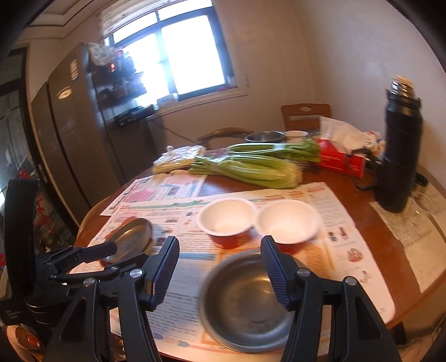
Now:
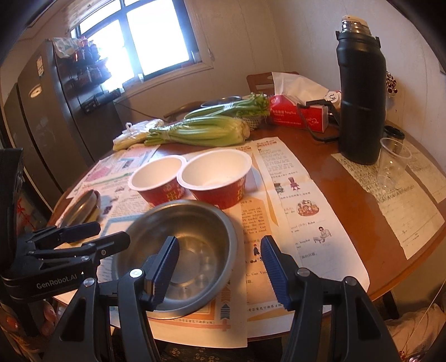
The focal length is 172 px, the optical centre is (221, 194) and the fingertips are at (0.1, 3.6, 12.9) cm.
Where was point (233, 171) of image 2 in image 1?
[302, 224]
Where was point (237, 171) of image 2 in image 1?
[306, 225]
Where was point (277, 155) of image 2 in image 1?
[327, 203]
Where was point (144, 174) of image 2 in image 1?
[212, 215]
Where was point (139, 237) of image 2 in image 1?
[220, 281]
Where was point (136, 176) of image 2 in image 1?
[204, 216]
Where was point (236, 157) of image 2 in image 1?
[304, 210]
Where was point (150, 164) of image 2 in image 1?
[216, 205]
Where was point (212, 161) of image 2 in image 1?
[281, 212]
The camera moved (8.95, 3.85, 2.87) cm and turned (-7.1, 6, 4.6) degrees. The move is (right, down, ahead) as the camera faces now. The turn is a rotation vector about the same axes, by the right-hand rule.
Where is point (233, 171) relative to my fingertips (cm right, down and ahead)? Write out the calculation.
In image 1: (302, 224)
Lens distortion: too large to triangulate
Depth ~ 27.6 cm
Right of the camera ~ 2.0 cm
Down from the camera ~ -3.9 cm
Offset = (right, down, depth) - fingertips = (2.0, -3.9, 27.6) - (0.1, 3.6, 12.9) = (1.9, -7.5, 14.7) cm
Would closing now pinch that exact spot? no
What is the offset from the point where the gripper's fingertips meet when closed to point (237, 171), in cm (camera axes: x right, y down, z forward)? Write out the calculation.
In image 1: (306, 225)
Lens distortion: too large to triangulate
Depth ~ 26.8 cm
Right of the camera ~ 2.6 cm
Down from the camera ~ -3.7 cm
Offset = (right, down, depth) - fingertips = (2.6, -3.7, 26.8) - (0.1, 3.6, 12.9) = (2.5, -7.3, 13.9) cm
Would closing now pinch that exact spot? no
